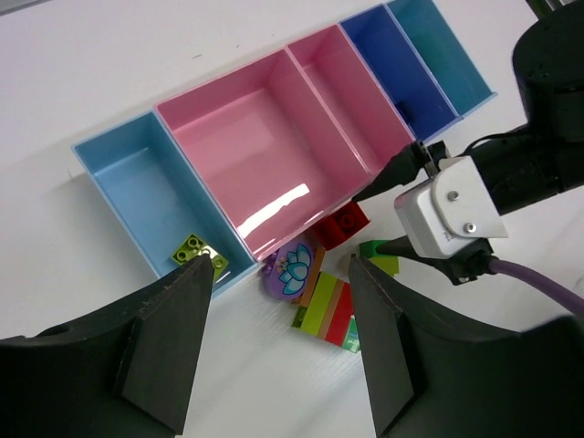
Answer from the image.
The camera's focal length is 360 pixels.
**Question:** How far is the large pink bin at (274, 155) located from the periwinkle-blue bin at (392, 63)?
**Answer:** About 198 mm apart.

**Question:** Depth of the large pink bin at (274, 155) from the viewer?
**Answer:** It's about 413 mm away.

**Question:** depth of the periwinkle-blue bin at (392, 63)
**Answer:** I'd say 452 mm.

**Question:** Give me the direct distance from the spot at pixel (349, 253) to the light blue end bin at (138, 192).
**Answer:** roughly 239 mm

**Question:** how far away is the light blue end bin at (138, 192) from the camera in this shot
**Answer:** 358 mm or so.

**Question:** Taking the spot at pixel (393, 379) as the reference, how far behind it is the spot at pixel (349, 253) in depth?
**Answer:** Approximately 332 mm.

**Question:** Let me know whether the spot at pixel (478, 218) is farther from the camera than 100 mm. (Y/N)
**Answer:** Y

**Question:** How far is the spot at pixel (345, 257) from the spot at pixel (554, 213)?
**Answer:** About 359 mm, straight-line.

